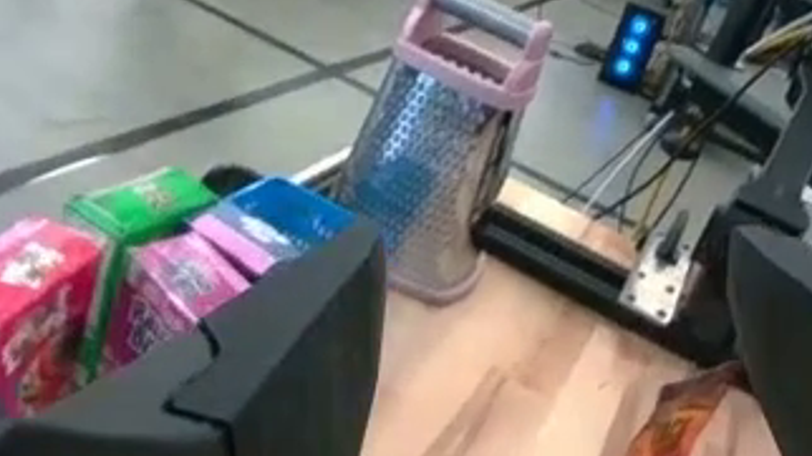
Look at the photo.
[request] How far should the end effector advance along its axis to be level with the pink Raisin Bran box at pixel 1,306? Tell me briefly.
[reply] Something like 0.200 m.
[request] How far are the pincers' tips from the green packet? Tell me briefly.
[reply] About 0.382 m.
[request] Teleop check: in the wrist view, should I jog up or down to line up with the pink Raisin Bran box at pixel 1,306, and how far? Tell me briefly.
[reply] Target offset 0.140 m down.
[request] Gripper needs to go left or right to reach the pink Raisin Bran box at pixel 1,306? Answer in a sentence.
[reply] Pretty sure it's left.
